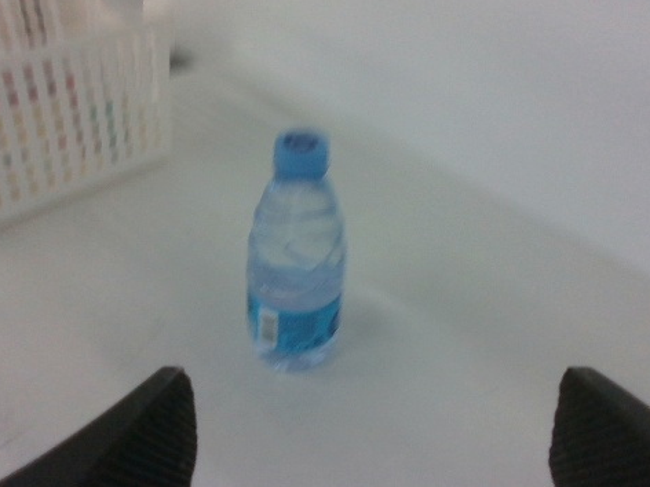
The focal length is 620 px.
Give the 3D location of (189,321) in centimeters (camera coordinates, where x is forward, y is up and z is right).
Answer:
(47.3, -5.9, -10.3)

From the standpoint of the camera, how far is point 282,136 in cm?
35.7

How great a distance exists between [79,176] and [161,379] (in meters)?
0.50

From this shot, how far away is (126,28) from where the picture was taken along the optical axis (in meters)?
0.52

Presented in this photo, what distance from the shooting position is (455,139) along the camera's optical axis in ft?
2.08

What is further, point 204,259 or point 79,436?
point 204,259

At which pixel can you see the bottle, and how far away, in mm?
[298, 256], 367 mm

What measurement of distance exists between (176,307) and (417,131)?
1.070 ft

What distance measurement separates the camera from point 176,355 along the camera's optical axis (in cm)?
44.5

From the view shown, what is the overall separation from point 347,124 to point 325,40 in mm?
97

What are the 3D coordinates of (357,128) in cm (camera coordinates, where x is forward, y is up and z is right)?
(72.3, 13.4, 3.8)

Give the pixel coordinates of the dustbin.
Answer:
[29, 118]

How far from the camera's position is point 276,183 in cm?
36.0

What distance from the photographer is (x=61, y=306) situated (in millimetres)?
476

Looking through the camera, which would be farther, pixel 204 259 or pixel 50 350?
pixel 204 259

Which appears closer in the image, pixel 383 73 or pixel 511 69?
pixel 511 69

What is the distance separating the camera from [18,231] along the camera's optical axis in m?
0.55

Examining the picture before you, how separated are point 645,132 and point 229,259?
1.174ft

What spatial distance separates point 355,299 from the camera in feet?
1.66
